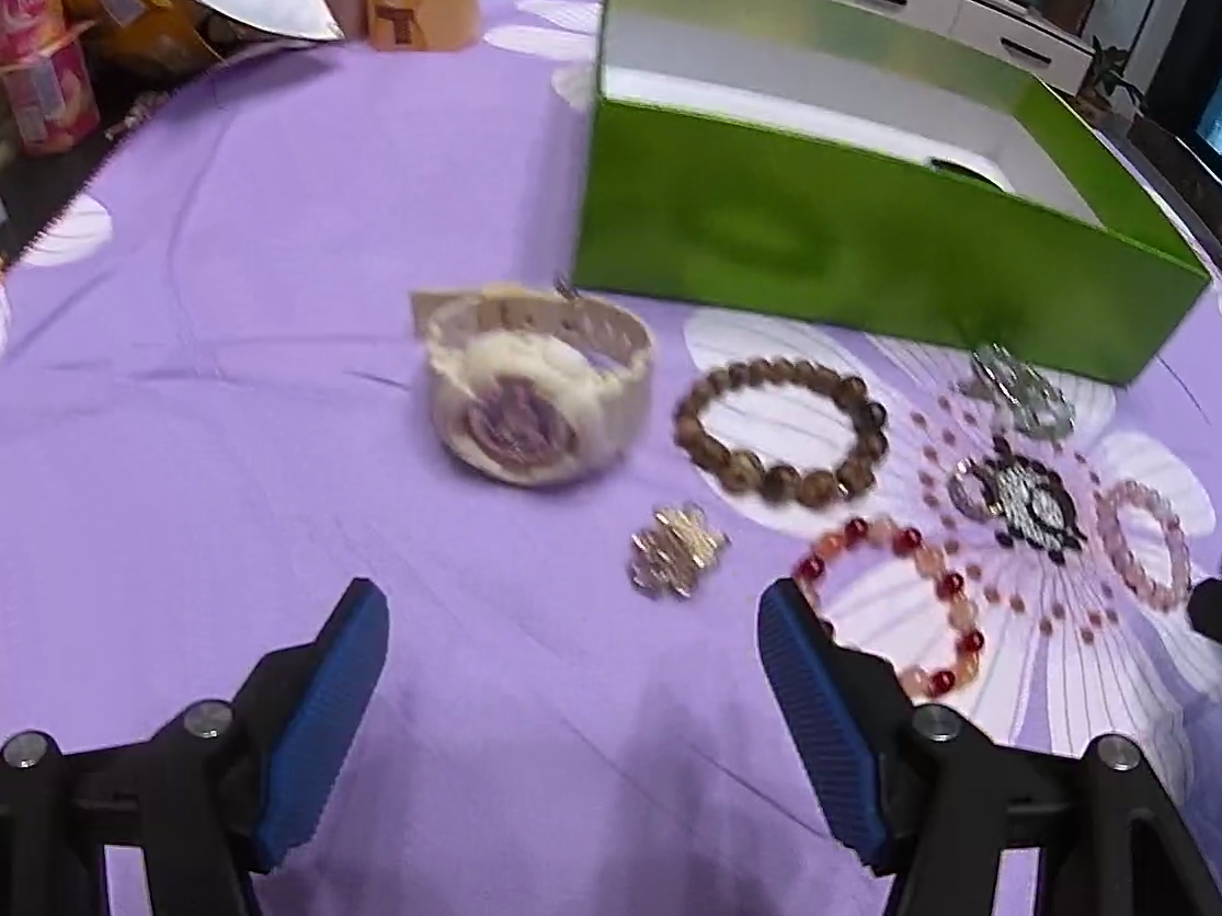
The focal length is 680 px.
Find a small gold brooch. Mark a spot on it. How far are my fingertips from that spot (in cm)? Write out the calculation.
Where the fingertips would meet: pixel (568, 588), depth: about 13.1 cm
Small gold brooch: pixel (677, 550), depth: about 15.9 cm
Ahead = object depth - fingertip depth = 15.9 - 13.1 = 2.8 cm
Right of the fingertips: about 2.6 cm
Down from the fingertips: about -0.2 cm
Distance = sqrt(ahead^2 + right^2 + down^2) = sqrt(2.8^2 + 2.6^2 + (-0.2)^2) = 3.8 cm
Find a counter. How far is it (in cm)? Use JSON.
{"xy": [220, 487], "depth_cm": 16.7}
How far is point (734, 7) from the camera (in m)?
0.314
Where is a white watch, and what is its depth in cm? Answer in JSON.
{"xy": [533, 404], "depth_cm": 15.8}
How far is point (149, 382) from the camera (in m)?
0.185
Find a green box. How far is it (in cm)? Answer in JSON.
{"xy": [845, 245], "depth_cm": 20.6}
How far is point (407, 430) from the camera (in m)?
0.187
